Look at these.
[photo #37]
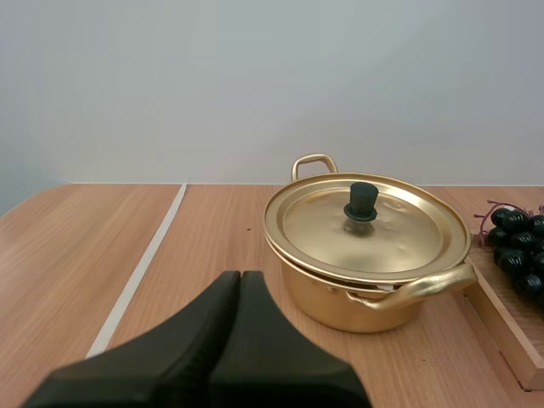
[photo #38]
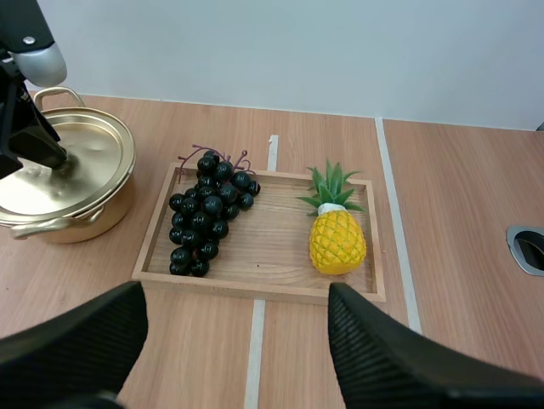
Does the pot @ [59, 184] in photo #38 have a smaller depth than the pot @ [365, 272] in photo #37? nope
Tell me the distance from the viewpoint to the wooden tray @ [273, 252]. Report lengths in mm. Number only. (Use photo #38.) 379
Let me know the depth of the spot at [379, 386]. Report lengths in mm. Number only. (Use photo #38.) 72
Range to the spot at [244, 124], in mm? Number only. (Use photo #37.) 455
